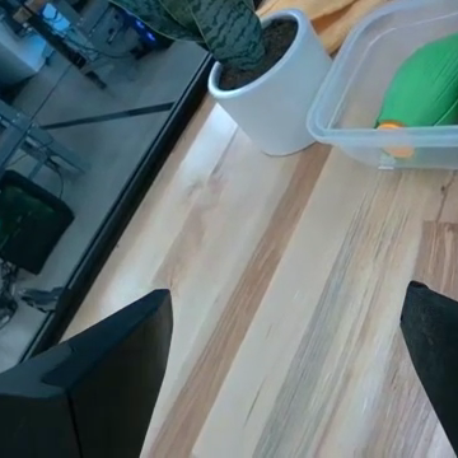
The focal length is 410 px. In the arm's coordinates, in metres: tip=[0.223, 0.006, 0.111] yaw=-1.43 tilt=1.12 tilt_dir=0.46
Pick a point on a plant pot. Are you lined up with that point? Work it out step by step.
Plant pot: at (269, 103)
Going straight down, the gripper lands at: (416, 420)
Error right in the image ≈ -0.039 m
Error up in the image ≈ 0.217 m
Image right, in the arm's axes = (cos(yaw), sin(yaw)) = (cos(-1.43), sin(-1.43)) = (0.140, -0.990)
Image up, in the arm's axes = (-sin(yaw), cos(yaw)) = (0.990, 0.140)
Move = error right × image right + error up × image up = -0.039 × (0.140, -0.990) + 0.217 × (0.990, 0.140) = (0.209, 0.069) m
Target = tip + move = (0.223, 0.006) + (0.209, 0.069) = (0.432, 0.075) m
Distance to move = √(0.209² + 0.069²) = 0.220 m
Lined up (within 0.02 m)? 0.220 ≥ 0.02, so no
